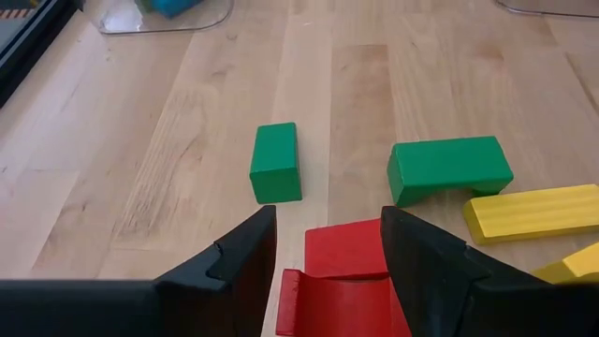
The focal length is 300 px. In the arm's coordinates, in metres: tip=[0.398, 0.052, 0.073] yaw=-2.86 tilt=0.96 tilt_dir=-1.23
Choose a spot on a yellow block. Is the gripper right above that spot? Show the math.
Yellow block: at (533, 211)
Spot straight below the gripper: (332, 276)
Error right in the picture ~ 0.114 m
Error up in the picture ~ 0.030 m
Picture right, in the arm's axes = (cos(yaw), sin(yaw)) = (cos(-2.86), sin(-2.86)) = (-0.961, -0.278)
Picture up, in the arm's axes = (-sin(yaw), cos(yaw)) = (0.278, -0.961)
Move = error right * picture right + error up * picture up = 0.114 * (-0.961, -0.278) + 0.030 * (0.278, -0.961) = (-0.101, -0.061) m
Target = tip + move = (0.398, 0.052) + (-0.101, -0.061) = (0.297, -0.009) m
Distance to move = sqrt((-0.101)**2 + (-0.061)**2) = 0.118 m
Lined up (within 0.02 m)? 0.118 >= 0.02, so no
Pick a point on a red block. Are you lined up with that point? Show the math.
Red block: at (345, 280)
Spot straight below the gripper: (332, 276)
Error right in the picture ~ 0.007 m
Error up in the picture ~ -0.002 m
Picture right, in the arm's axes = (cos(yaw), sin(yaw)) = (cos(-2.86), sin(-2.86)) = (-0.961, -0.278)
Picture up, in the arm's axes = (-sin(yaw), cos(yaw)) = (0.278, -0.961)
Move = error right * picture right + error up * picture up = 0.007 * (-0.961, -0.278) + (-0.002) * (0.278, -0.961) = (-0.007, 0.000) m
Target = tip + move = (0.398, 0.052) + (-0.007, 0.000) = (0.391, 0.052) m
Distance to move = sqrt((-0.007)**2 + 0.000**2) = 0.007 m
Lined up (within 0.02 m)? 0.007 < 0.02, so yes
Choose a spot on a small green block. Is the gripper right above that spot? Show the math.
Small green block: at (276, 162)
Spot straight below the gripper: (332, 276)
Error right in the picture ~ -0.031 m
Error up in the picture ~ 0.065 m
Picture right, in the arm's axes = (cos(yaw), sin(yaw)) = (cos(-2.86), sin(-2.86)) = (-0.961, -0.278)
Picture up, in the arm's axes = (-sin(yaw), cos(yaw)) = (0.278, -0.961)
Move = error right * picture right + error up * picture up = -0.031 * (-0.961, -0.278) + 0.065 * (0.278, -0.961) = (0.048, -0.054) m
Target = tip + move = (0.398, 0.052) + (0.048, -0.054) = (0.446, -0.002) m
Distance to move = sqrt(0.048**2 + (-0.054)**2) = 0.072 m
Lined up (within 0.02 m)? 0.072 >= 0.02, so no
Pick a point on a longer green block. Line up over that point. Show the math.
Longer green block: at (449, 168)
Spot straight below the gripper: (332, 276)
Error right in the picture ~ 0.069 m
Error up in the picture ~ 0.051 m
Picture right, in the arm's axes = (cos(yaw), sin(yaw)) = (cos(-2.86), sin(-2.86)) = (-0.961, -0.278)
Picture up, in the arm's axes = (-sin(yaw), cos(yaw)) = (0.278, -0.961)
Move = error right * picture right + error up * picture up = 0.069 * (-0.961, -0.278) + 0.051 * (0.278, -0.961) = (-0.052, -0.068) m
Target = tip + move = (0.398, 0.052) + (-0.052, -0.068) = (0.346, -0.016) m
Distance to move = sqrt((-0.052)**2 + (-0.068)**2) = 0.086 m
Lined up before moving (within 0.02 m)? 0.086 >= 0.02, so no
